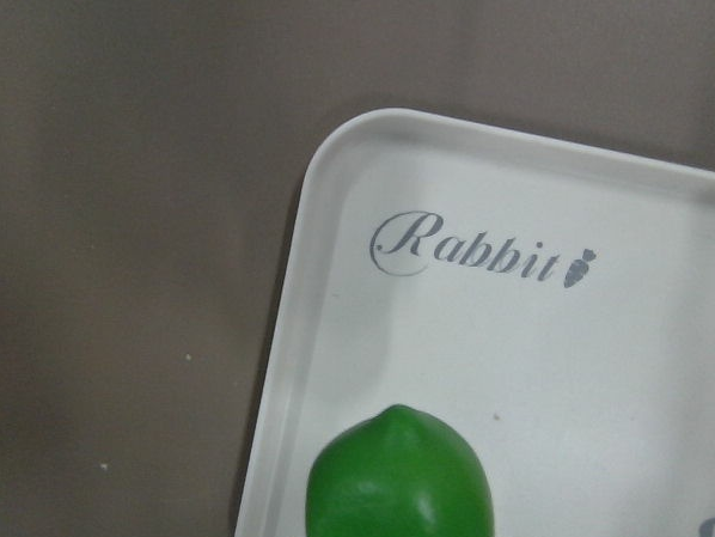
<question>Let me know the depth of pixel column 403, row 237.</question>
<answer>0.220 m</answer>
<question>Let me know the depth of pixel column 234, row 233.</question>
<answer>0.224 m</answer>
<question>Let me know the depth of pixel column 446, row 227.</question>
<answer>0.219 m</answer>
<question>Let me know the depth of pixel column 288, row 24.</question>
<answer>0.213 m</answer>
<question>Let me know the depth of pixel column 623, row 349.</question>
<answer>0.221 m</answer>
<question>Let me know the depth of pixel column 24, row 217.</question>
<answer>0.227 m</answer>
